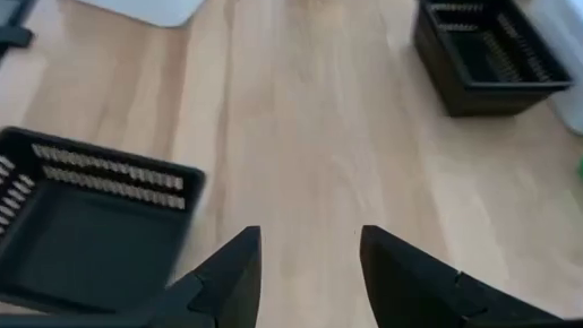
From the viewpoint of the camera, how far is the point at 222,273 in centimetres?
7.2

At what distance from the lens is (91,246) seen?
260mm

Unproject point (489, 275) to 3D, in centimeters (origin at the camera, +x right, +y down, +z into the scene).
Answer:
(15.4, 8.7, 28.9)

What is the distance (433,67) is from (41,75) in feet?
1.289

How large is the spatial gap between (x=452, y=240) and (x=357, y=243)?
80mm

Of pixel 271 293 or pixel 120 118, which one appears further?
pixel 120 118

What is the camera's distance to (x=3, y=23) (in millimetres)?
379

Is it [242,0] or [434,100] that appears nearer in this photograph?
[434,100]

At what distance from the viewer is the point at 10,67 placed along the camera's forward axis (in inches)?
13.68

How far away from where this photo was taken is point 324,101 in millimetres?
373

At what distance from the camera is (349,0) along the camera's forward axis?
480 millimetres

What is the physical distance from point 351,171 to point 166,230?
0.535 ft

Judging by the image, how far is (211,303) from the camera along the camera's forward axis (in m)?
0.060

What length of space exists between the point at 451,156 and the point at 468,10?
193 millimetres

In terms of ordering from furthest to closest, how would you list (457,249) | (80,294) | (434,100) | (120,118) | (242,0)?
(242,0) > (434,100) > (120,118) > (457,249) > (80,294)

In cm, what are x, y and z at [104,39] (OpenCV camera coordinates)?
(-19.8, -13.3, 38.6)

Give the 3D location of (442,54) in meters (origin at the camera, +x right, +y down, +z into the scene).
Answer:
(0.146, -0.106, 0.370)

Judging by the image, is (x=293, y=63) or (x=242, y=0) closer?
(x=293, y=63)

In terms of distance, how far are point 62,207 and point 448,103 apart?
1.170 feet

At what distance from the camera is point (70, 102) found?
333 mm

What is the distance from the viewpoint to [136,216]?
0.908 feet

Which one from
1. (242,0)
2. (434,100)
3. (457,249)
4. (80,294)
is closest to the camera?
(80,294)

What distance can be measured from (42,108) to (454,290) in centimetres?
37.0
